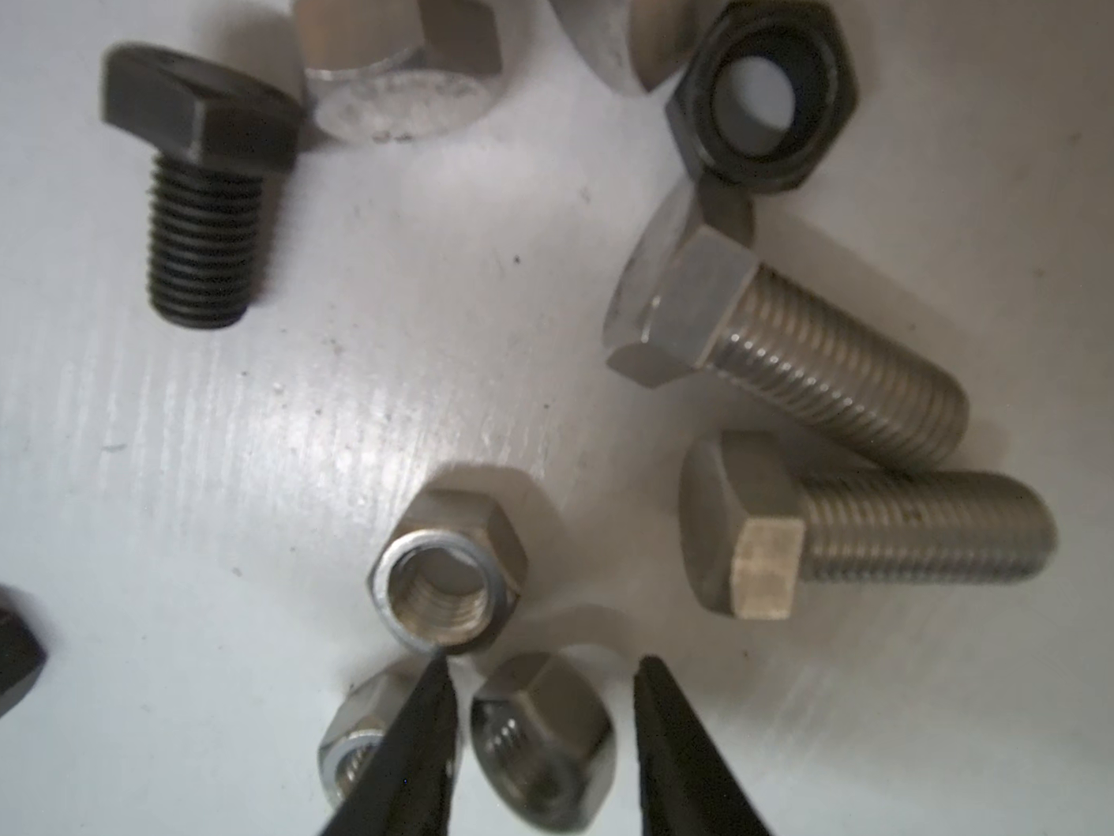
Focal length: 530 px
Query: Before the grasp: does the silver nut near (543,744) fit within a 0.48 inches grip aperture? Yes or no?
Result: no
Query: Find the distance between the silver nut near (543,744) and the camera. Answer in inches. Leave out the unit.
Result: 3.6
Query: How far apart, point to point, are the black screw near (204,179) and the silver nut near (543,744)? Answer in inches. Leave out the unit.
Result: 3.8
Query: how far away is the black screw near (204,179) from the camera in this shot
Answer in inches. Leave out the unit.
Result: 2.9
